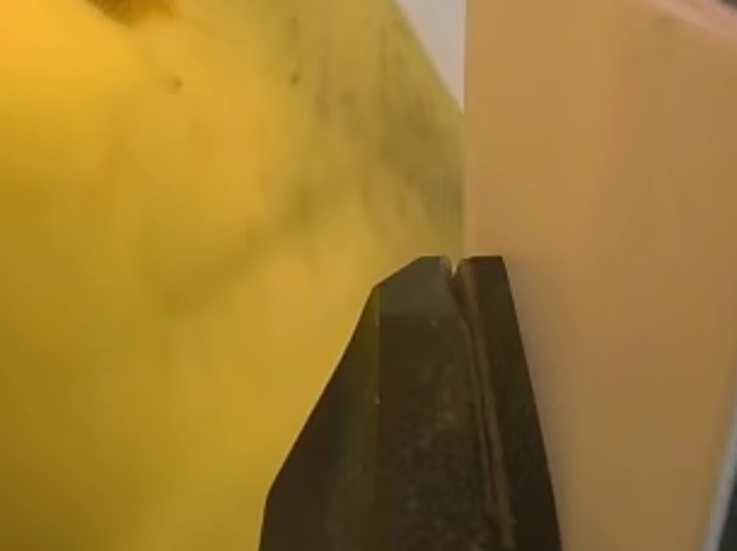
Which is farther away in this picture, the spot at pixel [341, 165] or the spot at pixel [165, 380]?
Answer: the spot at pixel [341, 165]
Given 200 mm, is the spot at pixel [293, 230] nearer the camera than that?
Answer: no
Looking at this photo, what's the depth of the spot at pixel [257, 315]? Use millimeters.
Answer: 225 mm
